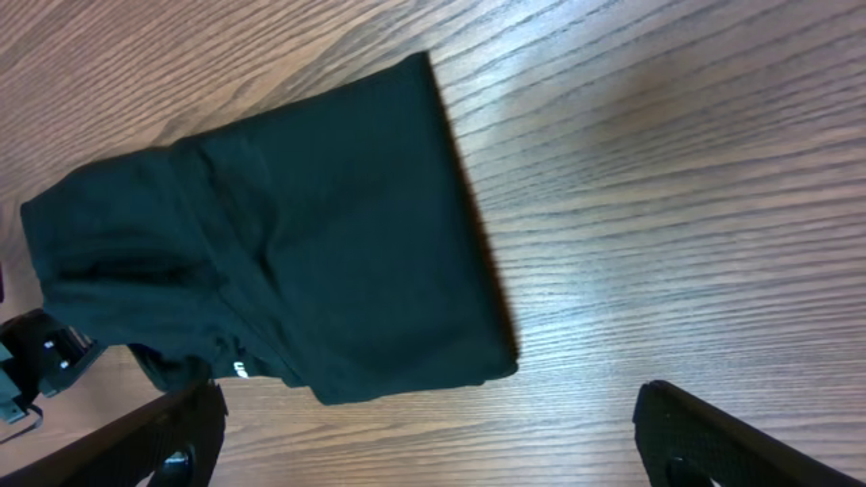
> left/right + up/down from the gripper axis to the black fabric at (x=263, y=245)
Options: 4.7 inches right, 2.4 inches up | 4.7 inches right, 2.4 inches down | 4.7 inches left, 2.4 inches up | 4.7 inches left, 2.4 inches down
4.7 inches left, 2.4 inches down
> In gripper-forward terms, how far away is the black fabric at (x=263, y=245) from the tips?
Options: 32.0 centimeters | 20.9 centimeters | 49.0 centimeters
20.9 centimeters
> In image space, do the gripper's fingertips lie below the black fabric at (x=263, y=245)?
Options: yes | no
yes
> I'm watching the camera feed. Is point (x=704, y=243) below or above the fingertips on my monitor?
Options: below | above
above
